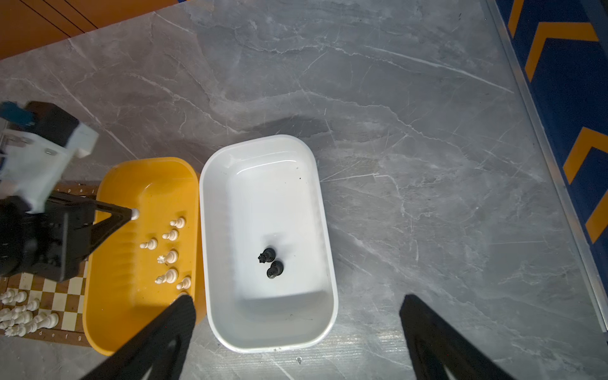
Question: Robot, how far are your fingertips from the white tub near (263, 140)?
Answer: That's about 22.7 cm.

